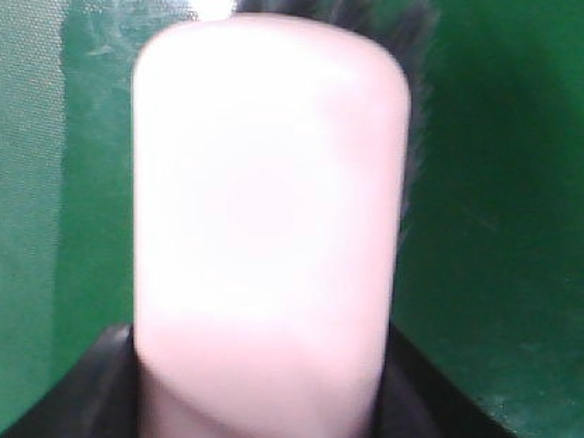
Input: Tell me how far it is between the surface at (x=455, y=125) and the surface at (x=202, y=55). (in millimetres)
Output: 125 mm
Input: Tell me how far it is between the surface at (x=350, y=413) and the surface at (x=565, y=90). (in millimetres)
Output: 129 mm
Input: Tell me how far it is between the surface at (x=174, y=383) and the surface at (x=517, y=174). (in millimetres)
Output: 135 mm
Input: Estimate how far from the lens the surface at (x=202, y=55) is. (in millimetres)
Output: 94 mm
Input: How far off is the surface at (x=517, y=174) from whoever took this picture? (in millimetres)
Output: 205 mm
